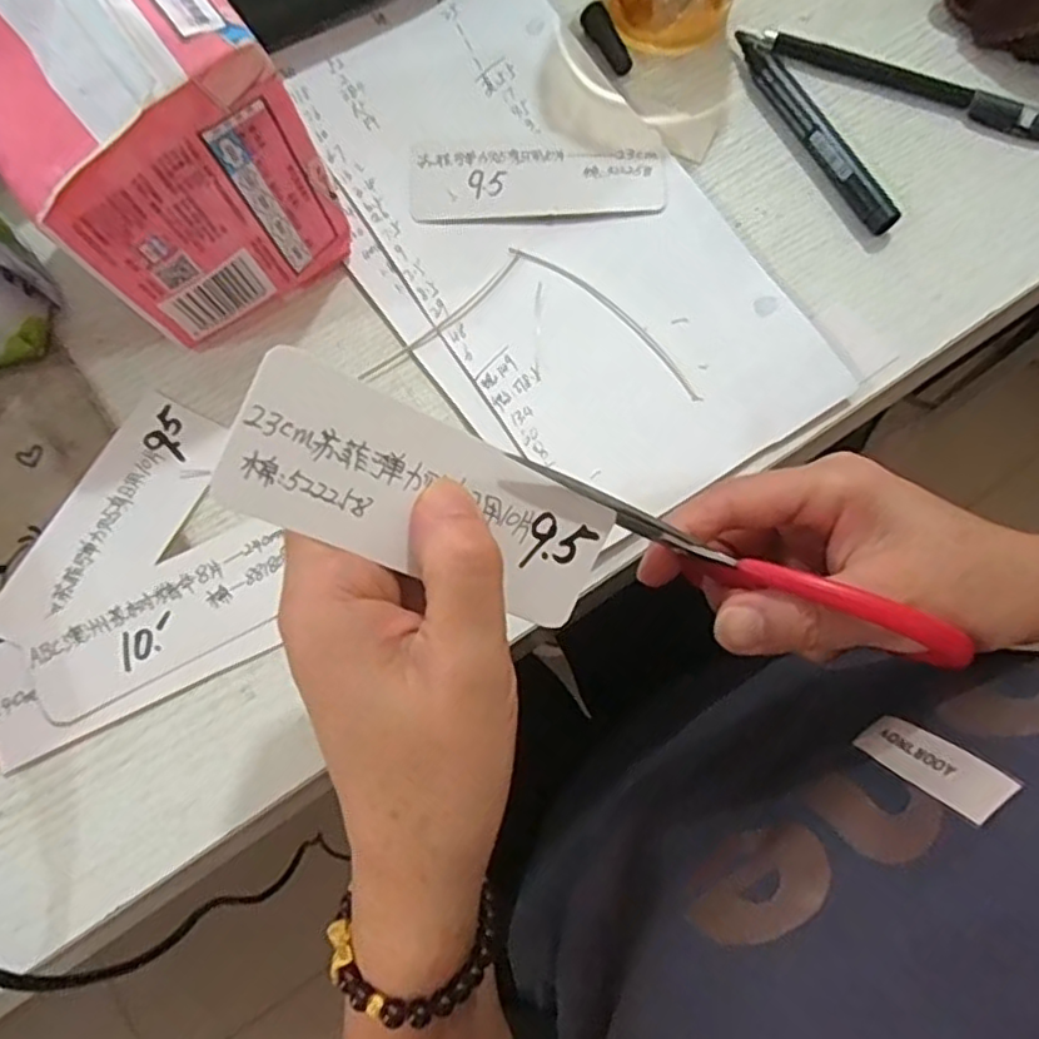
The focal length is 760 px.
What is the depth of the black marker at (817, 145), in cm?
34.8
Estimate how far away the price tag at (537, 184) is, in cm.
34.1
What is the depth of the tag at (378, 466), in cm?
20.7
